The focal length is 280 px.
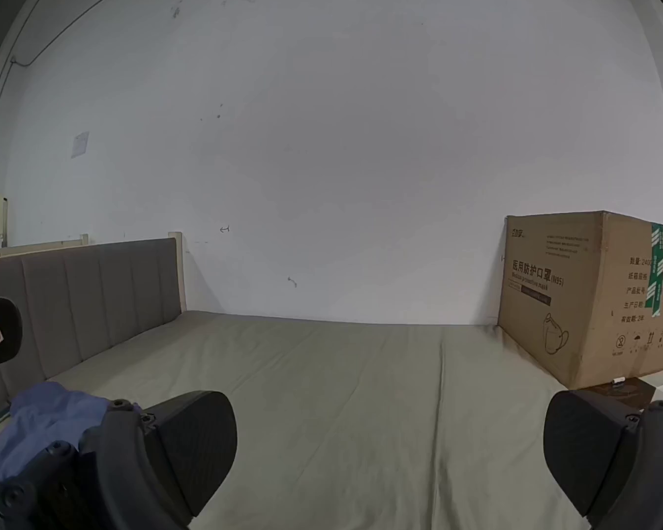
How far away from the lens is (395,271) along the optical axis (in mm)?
1129

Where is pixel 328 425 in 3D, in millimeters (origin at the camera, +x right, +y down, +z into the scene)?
(-18, 327, 516)

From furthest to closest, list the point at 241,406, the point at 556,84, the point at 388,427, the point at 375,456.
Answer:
the point at 556,84 → the point at 241,406 → the point at 388,427 → the point at 375,456

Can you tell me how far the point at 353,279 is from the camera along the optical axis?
1162 millimetres

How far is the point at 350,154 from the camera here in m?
1.099

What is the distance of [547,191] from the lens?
949 mm

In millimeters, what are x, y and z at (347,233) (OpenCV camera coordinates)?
(64, -128, 1143)

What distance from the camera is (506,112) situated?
0.936m

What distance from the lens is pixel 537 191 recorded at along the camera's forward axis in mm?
960

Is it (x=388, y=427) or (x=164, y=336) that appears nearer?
(x=388, y=427)

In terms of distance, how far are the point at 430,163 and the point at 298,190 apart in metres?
0.559

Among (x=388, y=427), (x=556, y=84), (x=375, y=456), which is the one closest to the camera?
(x=375, y=456)

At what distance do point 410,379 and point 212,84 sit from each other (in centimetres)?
154.9

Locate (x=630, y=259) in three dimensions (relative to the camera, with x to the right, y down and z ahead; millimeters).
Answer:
(756, -15, 425)

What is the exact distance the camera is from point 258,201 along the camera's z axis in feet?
3.899

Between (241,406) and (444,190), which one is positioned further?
(444,190)

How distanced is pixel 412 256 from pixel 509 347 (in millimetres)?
528

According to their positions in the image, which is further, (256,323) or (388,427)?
(256,323)

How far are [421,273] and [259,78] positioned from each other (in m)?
1.178

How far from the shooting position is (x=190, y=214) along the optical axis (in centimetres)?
125.0

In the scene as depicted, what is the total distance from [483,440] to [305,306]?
0.903 meters

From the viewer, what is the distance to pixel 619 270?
0.438 meters

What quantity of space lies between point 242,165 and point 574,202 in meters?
1.542
